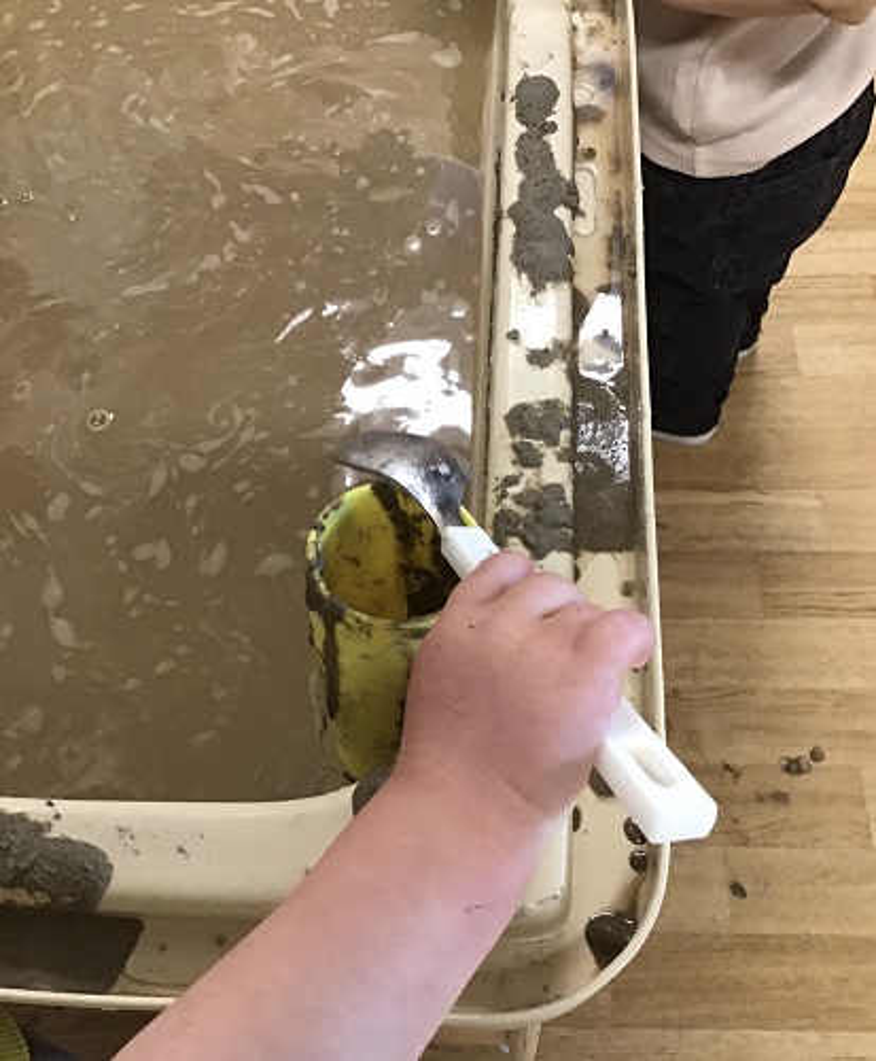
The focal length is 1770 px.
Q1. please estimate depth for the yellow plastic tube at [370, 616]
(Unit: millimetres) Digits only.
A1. 705

